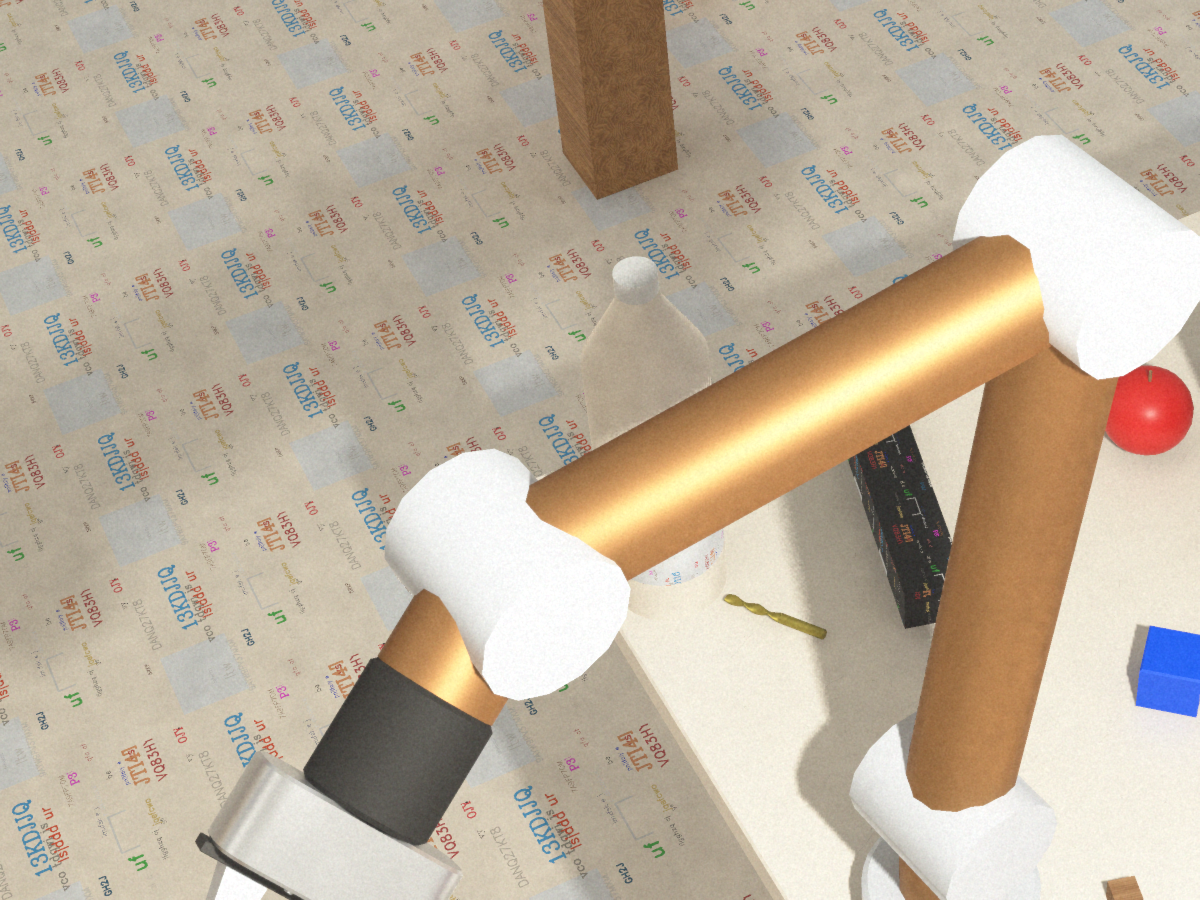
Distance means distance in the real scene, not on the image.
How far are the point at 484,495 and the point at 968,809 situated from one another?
42.9 centimetres

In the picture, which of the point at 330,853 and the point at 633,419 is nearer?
the point at 330,853

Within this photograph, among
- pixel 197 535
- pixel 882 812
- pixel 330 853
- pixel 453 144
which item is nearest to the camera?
pixel 330 853

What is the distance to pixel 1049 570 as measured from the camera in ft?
4.493

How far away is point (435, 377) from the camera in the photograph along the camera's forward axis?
10.001 ft

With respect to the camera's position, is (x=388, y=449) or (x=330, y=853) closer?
(x=330, y=853)

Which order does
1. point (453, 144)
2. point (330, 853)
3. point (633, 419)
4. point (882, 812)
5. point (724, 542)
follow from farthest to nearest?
1. point (453, 144)
2. point (724, 542)
3. point (633, 419)
4. point (882, 812)
5. point (330, 853)

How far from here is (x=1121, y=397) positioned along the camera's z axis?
1855mm

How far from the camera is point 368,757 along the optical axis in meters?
1.217

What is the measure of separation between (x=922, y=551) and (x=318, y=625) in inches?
45.29

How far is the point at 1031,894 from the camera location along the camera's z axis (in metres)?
1.594

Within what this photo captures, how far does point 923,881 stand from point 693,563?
0.338 metres

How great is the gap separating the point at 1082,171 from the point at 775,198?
6.505 ft

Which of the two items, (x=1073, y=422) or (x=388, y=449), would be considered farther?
(x=388, y=449)

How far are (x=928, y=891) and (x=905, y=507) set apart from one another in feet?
1.157

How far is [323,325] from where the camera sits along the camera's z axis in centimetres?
313.1

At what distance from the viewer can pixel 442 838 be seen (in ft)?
8.467

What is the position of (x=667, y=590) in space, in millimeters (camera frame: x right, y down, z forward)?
(49, 102, 1797)

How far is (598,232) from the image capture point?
320.3 cm

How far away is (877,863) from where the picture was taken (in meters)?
1.621

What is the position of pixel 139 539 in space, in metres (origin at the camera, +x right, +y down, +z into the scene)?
(-0.544, 0.106, 2.909)

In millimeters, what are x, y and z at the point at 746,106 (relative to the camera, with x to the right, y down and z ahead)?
(199, -467, 3349)

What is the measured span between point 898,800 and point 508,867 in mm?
1083
